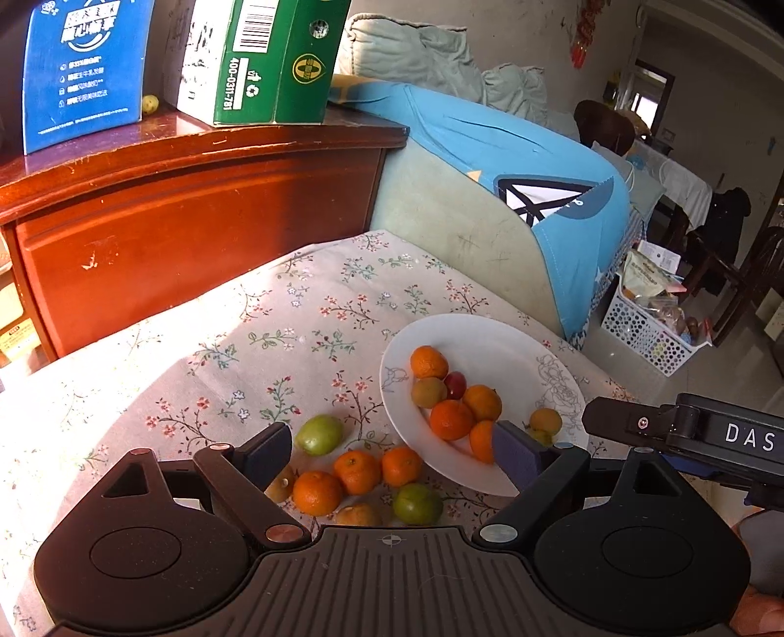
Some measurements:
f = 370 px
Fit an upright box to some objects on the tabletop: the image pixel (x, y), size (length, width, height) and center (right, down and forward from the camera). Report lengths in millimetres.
green fruit: [321, 434]; [30, 24, 23]; [-51, 84, 243] mm
green fruit: [426, 393]; [25, 19, 29]; [27, 65, 289] mm

